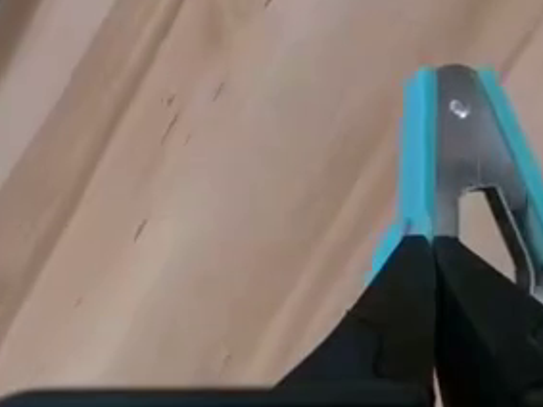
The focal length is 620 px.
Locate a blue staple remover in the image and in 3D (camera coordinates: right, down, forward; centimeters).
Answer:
(472, 175), at (4.3, -0.6, 12.7)

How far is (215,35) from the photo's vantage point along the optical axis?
24.0cm

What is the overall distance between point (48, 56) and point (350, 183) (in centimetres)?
13.2

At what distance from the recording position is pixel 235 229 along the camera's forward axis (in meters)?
0.24

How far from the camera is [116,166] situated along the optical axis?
0.26 metres

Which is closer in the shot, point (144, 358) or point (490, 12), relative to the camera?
point (490, 12)

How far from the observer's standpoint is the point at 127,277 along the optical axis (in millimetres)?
260

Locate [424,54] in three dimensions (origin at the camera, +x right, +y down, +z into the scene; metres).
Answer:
(0.055, -0.054, 0.216)

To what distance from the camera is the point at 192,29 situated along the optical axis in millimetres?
242

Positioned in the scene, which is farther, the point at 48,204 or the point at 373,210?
the point at 48,204

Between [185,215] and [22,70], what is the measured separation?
0.295ft

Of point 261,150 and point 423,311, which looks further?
point 261,150

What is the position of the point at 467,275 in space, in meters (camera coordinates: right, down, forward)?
(0.028, 0.010, 0.086)

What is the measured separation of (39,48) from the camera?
263mm

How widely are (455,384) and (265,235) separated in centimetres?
16.2

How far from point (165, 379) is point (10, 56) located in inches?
5.65

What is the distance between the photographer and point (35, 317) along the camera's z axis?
0.27 meters

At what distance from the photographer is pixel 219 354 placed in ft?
0.83
